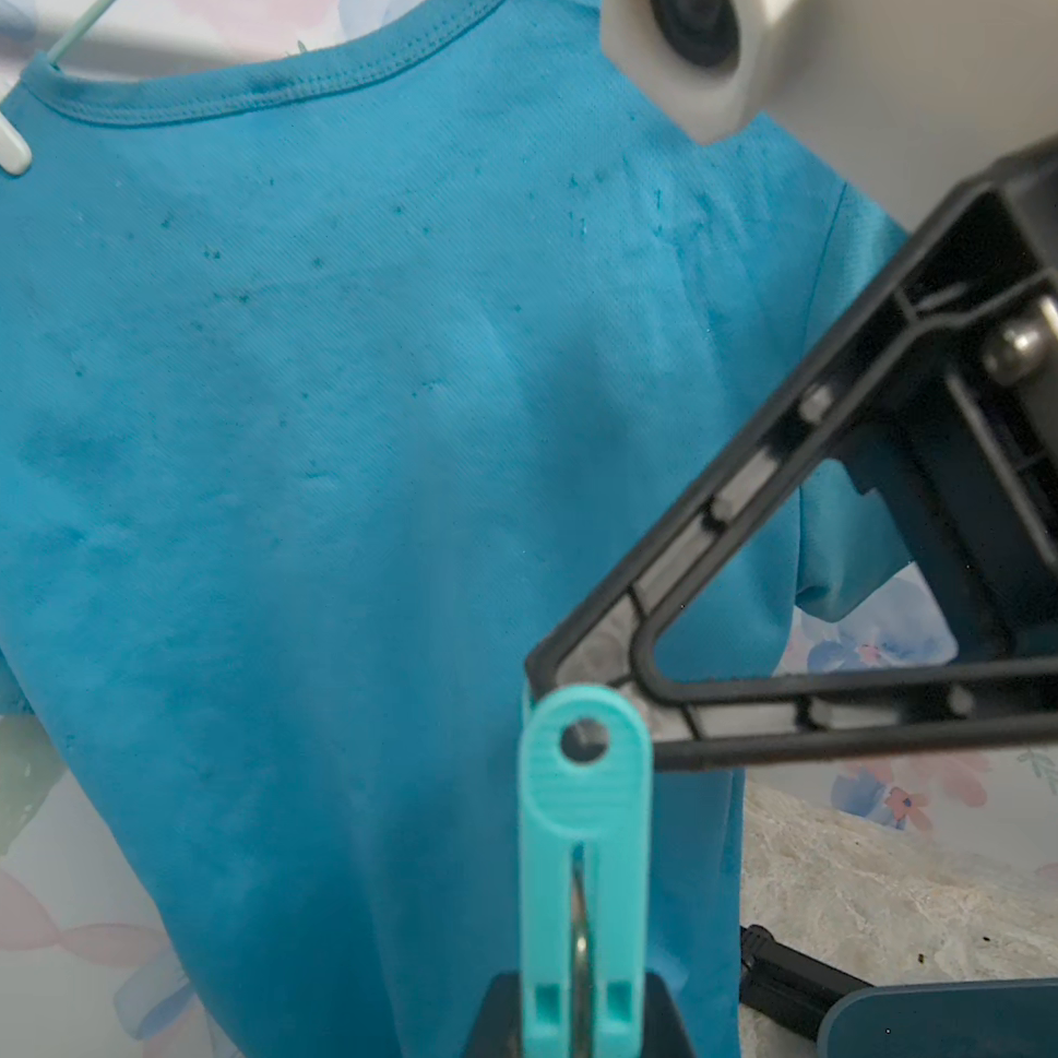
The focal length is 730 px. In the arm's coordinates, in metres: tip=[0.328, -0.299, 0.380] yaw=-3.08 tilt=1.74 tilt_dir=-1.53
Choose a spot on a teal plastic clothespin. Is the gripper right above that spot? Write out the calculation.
Teal plastic clothespin: at (582, 734)
Going straight down, the gripper lands at: (579, 999)
Error right in the picture ≈ 0.006 m
Error up in the picture ≈ -0.007 m, ignoring height (the point only appears above the landing spot because of the viewpoint)
Picture right, in the arm's axes = (cos(yaw), sin(yaw)) = (cos(-3.08), sin(-3.08)) = (-0.998, -0.062)
Picture up, in the arm's axes = (-sin(yaw), cos(yaw)) = (0.062, -0.998)
Move = error right · picture right + error up · picture up = 0.006 · (-0.998, -0.062) + (-0.007) · (0.062, -0.998) = (-0.006, 0.007) m
New position = tip + move = (0.328, -0.299) + (-0.006, 0.007) = (0.322, -0.292) m
Length of the move = √((-0.006)² + 0.007²) = 0.009 m
Lined up (within 0.02 m)? 0.009 < 0.02, so yes
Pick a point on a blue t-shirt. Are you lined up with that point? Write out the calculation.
Blue t-shirt: at (364, 316)
Going straight down, the gripper lands at: (579, 999)
Error right in the picture ≈ -0.071 m
Error up in the picture ≈ 0.226 m
Picture right, in the arm's axes = (cos(yaw), sin(yaw)) = (cos(-3.08), sin(-3.08)) = (-0.998, -0.062)
Picture up, in the arm's axes = (-sin(yaw), cos(yaw)) = (0.062, -0.998)
Move = error right · picture right + error up · picture up = -0.071 · (-0.998, -0.062) + 0.226 · (0.062, -0.998) = (0.085, -0.221) m
New position = tip + move = (0.328, -0.299) + (0.085, -0.221) = (0.413, -0.520) m
Length of the move = √(0.085² + (-0.221)²) = 0.237 m
Lined up (within 0.02 m)? 0.237 ≥ 0.02, so no
